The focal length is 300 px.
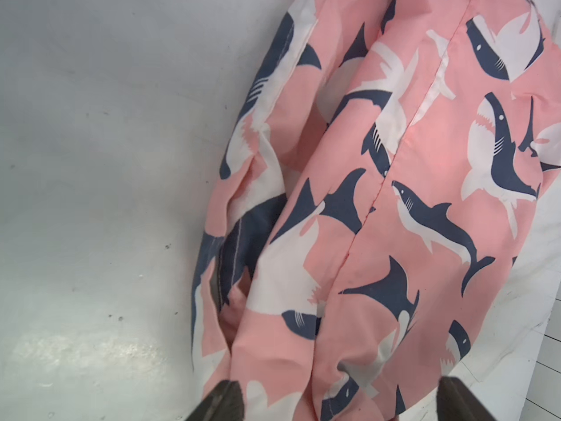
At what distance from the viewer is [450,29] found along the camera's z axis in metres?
0.178

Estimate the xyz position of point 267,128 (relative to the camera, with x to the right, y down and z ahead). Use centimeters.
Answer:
(-0.5, -3.6, 14.2)

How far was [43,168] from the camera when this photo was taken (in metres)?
0.132

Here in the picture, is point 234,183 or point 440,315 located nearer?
point 234,183

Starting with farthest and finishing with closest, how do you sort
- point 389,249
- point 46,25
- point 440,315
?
point 440,315 → point 389,249 → point 46,25

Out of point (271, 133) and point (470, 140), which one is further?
point (470, 140)

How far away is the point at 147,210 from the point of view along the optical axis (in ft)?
0.502

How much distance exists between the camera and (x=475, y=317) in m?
0.234

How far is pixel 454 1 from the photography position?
17.4cm

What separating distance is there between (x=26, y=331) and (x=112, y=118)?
0.089m

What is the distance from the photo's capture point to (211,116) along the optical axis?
0.528 feet

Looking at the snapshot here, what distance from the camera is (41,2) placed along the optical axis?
0.125 m

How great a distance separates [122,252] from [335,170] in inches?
4.25

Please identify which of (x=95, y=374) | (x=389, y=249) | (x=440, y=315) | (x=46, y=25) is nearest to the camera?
(x=46, y=25)

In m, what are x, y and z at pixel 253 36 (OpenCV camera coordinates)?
(-0.013, -0.087, 0.165)

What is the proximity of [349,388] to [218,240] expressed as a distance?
111 millimetres

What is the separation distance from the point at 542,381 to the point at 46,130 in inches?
35.17

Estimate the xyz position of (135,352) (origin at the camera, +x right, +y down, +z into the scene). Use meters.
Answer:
(-0.071, 0.067, 0.160)

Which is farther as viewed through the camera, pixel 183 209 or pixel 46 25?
pixel 183 209

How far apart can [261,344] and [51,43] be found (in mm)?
139

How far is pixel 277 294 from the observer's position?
14.0 centimetres

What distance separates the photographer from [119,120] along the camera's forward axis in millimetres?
142

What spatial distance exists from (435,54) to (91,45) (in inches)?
7.08
